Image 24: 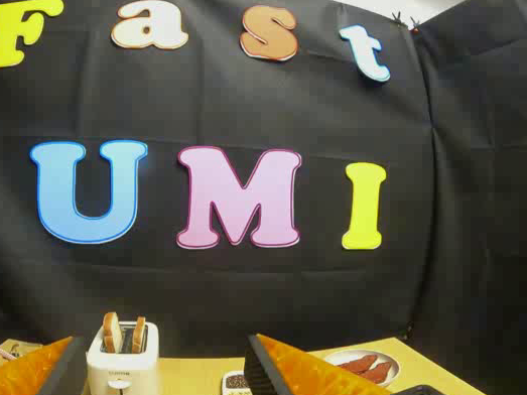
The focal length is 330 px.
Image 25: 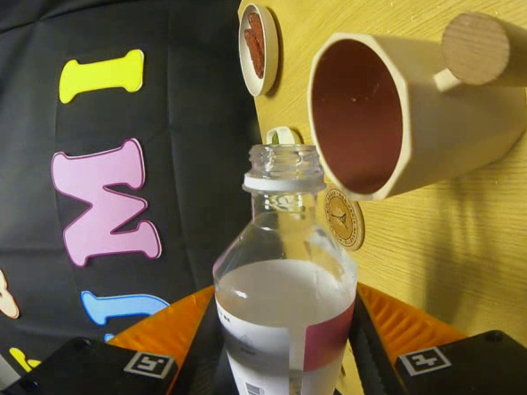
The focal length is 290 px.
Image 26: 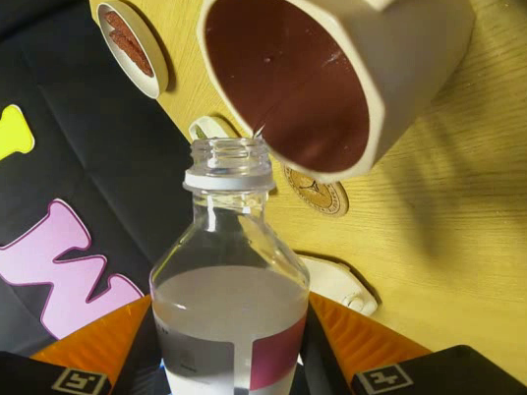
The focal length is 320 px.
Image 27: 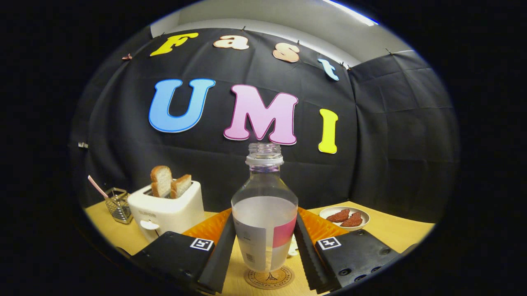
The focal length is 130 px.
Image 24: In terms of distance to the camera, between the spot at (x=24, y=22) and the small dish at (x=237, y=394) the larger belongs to the spot at (x=24, y=22).
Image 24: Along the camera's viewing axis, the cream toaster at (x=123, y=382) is 0.41m out.
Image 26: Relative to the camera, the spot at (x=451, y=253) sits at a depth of 0.26m.
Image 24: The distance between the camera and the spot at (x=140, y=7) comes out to 0.82m.
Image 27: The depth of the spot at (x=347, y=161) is 0.82m.
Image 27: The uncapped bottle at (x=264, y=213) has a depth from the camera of 0.10m.
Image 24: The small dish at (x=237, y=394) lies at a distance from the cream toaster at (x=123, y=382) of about 0.25m.
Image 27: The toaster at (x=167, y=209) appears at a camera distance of 0.14m.
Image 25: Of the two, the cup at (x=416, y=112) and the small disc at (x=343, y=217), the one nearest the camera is the cup.
